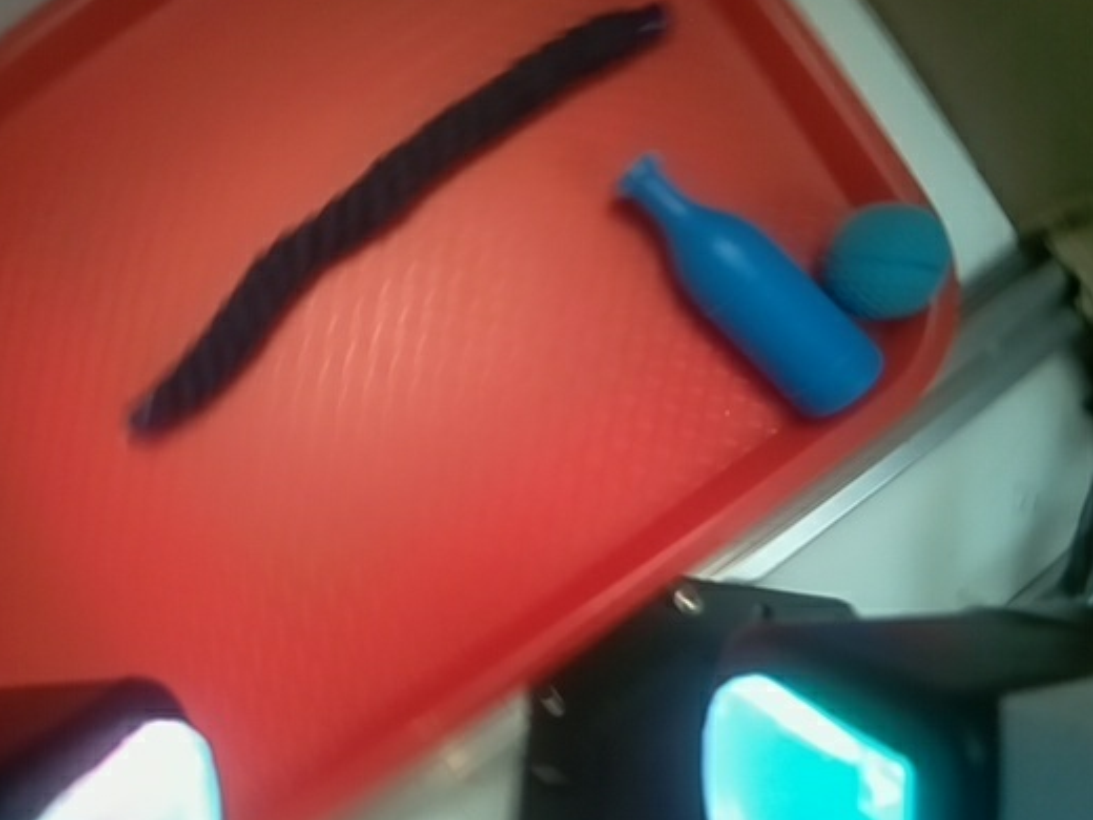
Query: Swinging the camera to the left, is the teal ball @ (888, 261) lost from view earlier or later than the middle of the current shot? Format: JSON
Result: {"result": "earlier"}
Query: Nudging the bright blue plastic bottle @ (757, 295) so it sits nearer the image's vertical centre line means moving it which way, right or left? Format: JSON
Result: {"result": "left"}
